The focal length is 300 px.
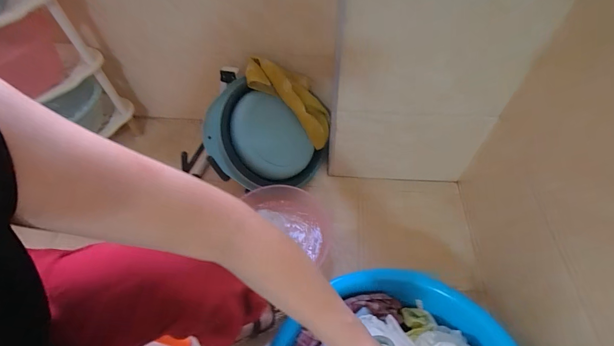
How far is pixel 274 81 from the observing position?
852mm

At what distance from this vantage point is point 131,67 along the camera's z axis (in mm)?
986

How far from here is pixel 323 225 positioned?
86.0 centimetres

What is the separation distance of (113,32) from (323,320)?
1.007 m

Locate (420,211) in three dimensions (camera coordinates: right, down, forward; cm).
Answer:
(33.1, 11.2, 87.9)

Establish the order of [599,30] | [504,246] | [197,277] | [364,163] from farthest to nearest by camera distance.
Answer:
[364,163] > [504,246] > [599,30] > [197,277]

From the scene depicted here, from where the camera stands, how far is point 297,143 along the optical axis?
901 millimetres

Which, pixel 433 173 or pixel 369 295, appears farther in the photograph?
pixel 433 173

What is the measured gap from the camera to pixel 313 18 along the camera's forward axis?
75.3 centimetres

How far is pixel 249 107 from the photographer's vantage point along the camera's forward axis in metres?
0.835

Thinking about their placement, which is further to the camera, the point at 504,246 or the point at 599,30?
the point at 504,246

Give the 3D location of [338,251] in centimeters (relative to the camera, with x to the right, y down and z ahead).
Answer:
(9.3, 22.7, 87.3)

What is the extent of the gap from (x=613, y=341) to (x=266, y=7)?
3.112 feet

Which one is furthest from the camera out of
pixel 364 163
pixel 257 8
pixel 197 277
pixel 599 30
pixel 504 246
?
pixel 364 163

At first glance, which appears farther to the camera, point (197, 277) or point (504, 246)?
point (504, 246)

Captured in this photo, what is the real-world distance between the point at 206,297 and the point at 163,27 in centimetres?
83.5

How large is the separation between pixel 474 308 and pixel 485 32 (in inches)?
21.88

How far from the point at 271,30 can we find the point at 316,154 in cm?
38.8

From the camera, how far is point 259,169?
857 mm

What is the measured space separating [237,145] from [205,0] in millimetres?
393

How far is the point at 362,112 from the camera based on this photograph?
2.445 ft

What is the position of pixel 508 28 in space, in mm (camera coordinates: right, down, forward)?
(405, -290, 604)

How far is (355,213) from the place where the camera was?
35.13 inches
